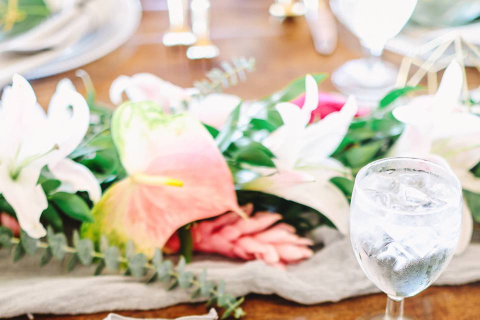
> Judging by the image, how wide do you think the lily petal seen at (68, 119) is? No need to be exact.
Best guess: 4cm.
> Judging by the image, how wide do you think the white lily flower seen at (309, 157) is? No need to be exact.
Best guess: 15cm.
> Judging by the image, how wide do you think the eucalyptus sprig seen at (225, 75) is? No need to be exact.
Best guess: 3cm.
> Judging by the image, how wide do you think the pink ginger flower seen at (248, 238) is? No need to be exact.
Best guess: 6cm.
